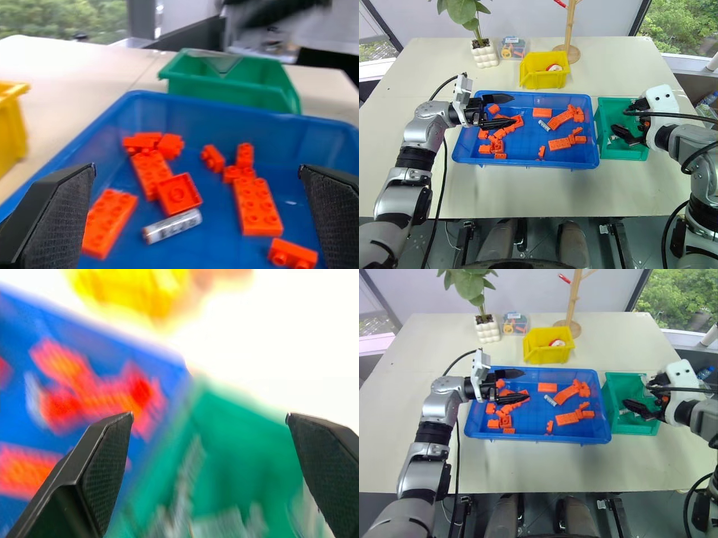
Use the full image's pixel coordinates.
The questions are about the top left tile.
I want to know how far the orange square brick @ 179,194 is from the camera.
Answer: 25.3 cm
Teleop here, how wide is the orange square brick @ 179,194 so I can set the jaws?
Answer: 3.2 cm
